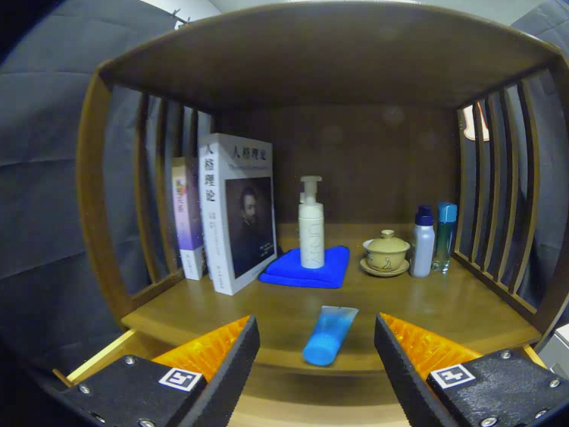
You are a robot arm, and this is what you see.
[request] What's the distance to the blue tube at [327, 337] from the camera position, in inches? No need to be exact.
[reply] about 8 inches
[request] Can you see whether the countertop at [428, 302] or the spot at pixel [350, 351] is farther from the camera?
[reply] the countertop at [428, 302]
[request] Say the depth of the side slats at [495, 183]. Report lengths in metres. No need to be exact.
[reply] about 0.28 metres
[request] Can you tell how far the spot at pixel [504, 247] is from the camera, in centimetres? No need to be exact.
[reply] about 25 centimetres
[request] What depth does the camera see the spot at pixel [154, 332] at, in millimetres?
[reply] about 246 millimetres
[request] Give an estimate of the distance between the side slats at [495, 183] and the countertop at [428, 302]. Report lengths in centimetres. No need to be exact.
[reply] about 24 centimetres
